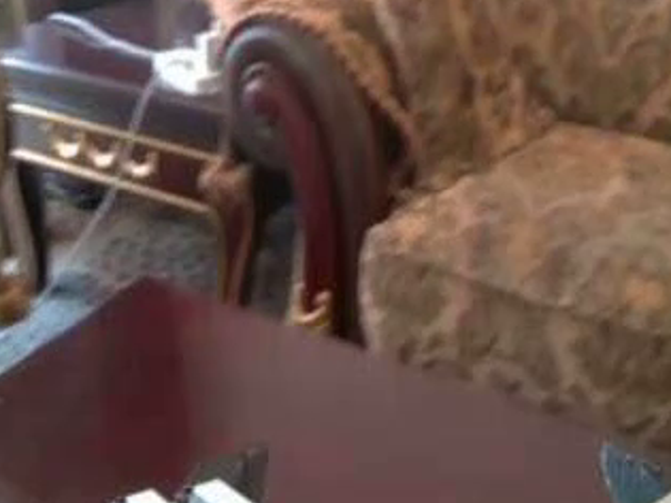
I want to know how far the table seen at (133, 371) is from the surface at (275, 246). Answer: 2.8 feet
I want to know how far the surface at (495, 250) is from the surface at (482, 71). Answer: 1.1 feet
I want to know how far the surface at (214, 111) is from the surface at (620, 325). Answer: 2.8 feet
